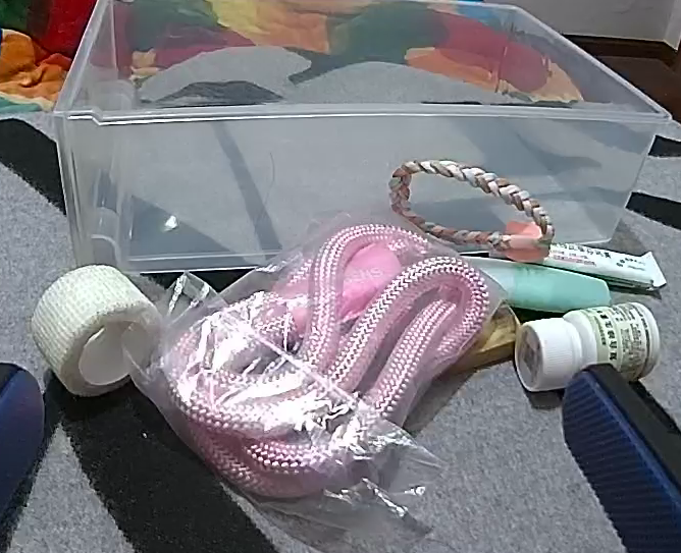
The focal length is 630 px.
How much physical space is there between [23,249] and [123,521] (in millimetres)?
135

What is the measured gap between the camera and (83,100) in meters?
0.203

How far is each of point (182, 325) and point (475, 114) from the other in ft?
0.421

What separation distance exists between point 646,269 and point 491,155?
0.317ft

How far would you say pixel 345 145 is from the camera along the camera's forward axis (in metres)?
0.219

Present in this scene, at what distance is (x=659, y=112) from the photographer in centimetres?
25.2

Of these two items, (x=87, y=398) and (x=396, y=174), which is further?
(x=396, y=174)

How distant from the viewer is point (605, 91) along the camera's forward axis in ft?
0.948

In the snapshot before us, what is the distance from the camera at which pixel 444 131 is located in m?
0.224

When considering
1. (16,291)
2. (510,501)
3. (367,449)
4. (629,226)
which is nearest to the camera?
(367,449)

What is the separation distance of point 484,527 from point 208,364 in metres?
0.095

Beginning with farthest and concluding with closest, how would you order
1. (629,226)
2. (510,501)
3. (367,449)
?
(629,226)
(510,501)
(367,449)

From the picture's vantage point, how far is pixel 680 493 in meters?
0.073

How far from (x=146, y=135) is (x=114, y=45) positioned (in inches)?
5.82

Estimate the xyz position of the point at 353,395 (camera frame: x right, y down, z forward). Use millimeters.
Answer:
(4, 33, 172)

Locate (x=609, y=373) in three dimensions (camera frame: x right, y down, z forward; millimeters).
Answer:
(47, 18, 103)

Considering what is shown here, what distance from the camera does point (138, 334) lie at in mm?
182

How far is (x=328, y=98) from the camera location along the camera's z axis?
0.371 metres

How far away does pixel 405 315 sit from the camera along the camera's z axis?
19.9cm

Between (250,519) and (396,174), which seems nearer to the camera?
(250,519)

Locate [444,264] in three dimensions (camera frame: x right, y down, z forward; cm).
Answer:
(3.5, -0.4, 21.1)

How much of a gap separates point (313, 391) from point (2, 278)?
140 millimetres

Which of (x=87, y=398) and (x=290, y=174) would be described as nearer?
(x=87, y=398)
